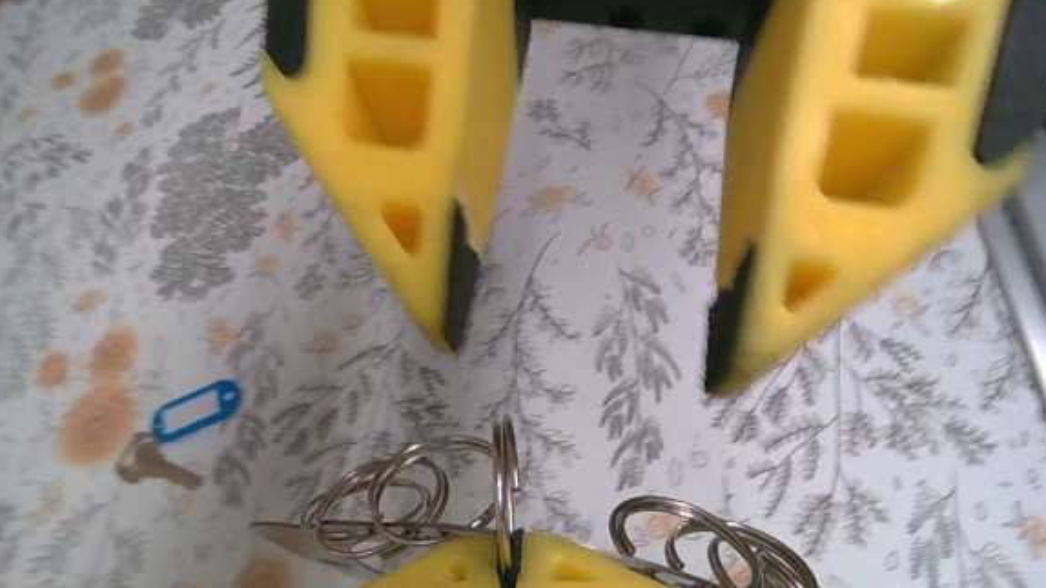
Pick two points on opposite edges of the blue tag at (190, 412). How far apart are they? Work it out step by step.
Actual span ≈ 5.0 cm
Endpoints: (152, 430), (241, 391)
Span in the image = √((241 − 152)² + (430 − 391)²) = 97 px
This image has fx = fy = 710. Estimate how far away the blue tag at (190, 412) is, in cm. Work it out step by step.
Distance from the camera = focal length × actual span ÷ span in the image = 710 × 5.0 ÷ 97 = 36.6 cm
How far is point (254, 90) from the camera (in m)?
0.485
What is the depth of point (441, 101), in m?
0.082
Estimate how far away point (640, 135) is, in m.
0.381
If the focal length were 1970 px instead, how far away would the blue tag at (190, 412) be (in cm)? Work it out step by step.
Distance from the camera = focal length × actual span ÷ span in the image = 1970 × 5.0 ÷ 97 = 101.5 cm
